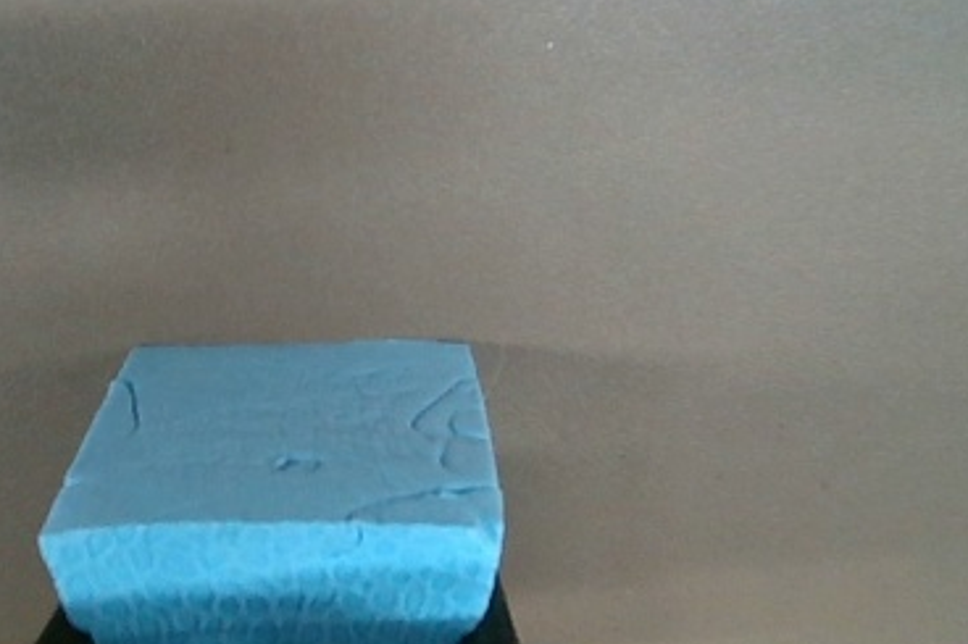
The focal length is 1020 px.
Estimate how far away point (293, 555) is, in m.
0.130
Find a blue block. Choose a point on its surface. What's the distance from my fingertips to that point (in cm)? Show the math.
Where the fingertips would meet: at (292, 616), depth ≈ 16.4 cm
Blue block: at (274, 532), depth ≈ 12.9 cm
Ahead = object depth - fingertip depth = 12.9 - 16.4 = -3.5 cm
Right of the fingertips ≈ 0.0 cm
Down from the fingertips ≈ -2.3 cm
Total distance = √(ahead² + right² + down²) = √((-3.5)² + 0.0² + (-2.3)²) = 4.2 cm
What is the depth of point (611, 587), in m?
0.188
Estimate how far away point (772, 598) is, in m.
0.188
